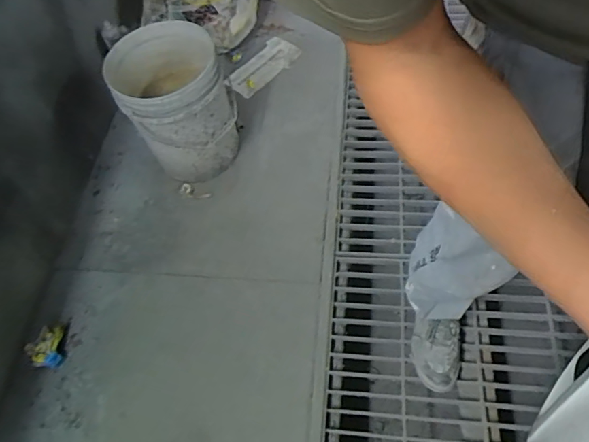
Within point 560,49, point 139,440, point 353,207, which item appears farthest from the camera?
point 353,207

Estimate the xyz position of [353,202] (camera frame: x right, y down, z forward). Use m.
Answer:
(0.180, -0.055, 1.402)

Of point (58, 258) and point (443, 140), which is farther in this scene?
point (58, 258)

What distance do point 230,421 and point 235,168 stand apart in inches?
30.63

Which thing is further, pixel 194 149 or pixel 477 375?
pixel 194 149

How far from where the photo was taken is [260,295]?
123.9 centimetres

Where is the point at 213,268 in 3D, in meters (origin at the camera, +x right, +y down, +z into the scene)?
(-0.227, 0.134, 1.299)

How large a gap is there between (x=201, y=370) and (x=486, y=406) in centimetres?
67.5

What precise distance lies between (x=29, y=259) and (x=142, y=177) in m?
0.454

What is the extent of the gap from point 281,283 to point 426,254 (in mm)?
494

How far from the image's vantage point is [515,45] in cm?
42.0

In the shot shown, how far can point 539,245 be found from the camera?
27.9 cm

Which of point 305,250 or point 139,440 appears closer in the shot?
point 139,440

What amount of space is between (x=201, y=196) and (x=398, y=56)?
1.190 meters

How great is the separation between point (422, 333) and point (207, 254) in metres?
0.624

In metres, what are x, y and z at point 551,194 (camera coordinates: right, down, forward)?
(0.160, -0.016, 0.286)

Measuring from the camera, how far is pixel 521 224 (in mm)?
286

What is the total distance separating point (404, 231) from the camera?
130.2cm

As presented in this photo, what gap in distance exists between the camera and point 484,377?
108.4 centimetres

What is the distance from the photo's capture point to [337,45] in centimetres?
183.6

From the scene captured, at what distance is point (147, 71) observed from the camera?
4.630ft

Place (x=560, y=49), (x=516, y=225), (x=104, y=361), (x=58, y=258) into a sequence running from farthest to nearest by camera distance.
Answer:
(x=58, y=258), (x=104, y=361), (x=560, y=49), (x=516, y=225)

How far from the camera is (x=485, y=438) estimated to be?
1014 millimetres
